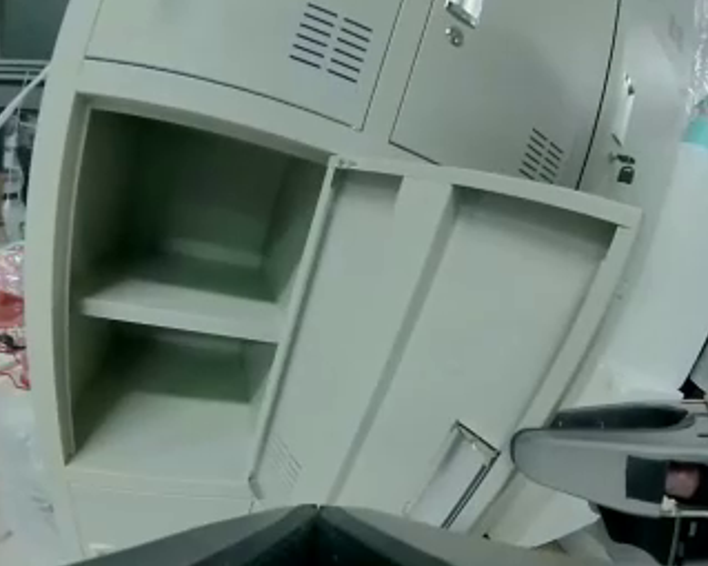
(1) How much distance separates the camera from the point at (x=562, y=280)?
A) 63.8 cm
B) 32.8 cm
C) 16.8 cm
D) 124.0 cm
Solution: C
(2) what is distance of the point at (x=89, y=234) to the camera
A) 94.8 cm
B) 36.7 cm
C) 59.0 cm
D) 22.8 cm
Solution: B
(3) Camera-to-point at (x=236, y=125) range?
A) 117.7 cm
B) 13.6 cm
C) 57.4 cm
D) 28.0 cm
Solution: D
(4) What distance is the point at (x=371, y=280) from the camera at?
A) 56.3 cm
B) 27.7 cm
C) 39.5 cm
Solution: B
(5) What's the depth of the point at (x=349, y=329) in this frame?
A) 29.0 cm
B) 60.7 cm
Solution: A
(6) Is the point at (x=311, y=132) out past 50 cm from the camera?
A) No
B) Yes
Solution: A
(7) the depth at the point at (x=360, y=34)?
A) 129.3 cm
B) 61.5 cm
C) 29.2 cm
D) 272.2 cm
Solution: C
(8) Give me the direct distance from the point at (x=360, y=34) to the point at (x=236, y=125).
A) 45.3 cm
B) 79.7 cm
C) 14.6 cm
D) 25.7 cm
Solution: C
